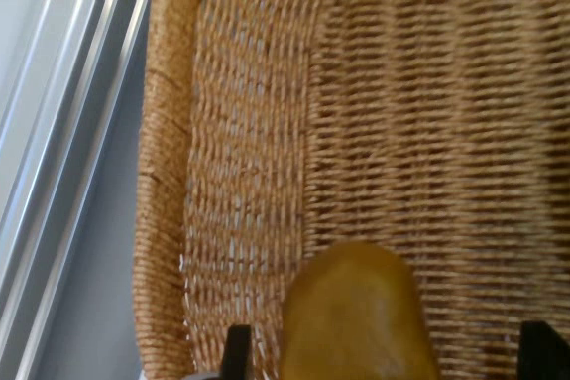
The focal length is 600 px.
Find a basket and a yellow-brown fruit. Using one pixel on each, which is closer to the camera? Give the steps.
Basket: at (414, 128), depth ≈ 26.8 cm
Yellow-brown fruit: at (360, 371), depth ≈ 20.6 cm
Depths: 20.6 < 26.8
Closer: yellow-brown fruit
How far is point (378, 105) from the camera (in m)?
0.277
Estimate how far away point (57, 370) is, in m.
0.434
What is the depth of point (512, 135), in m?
0.250
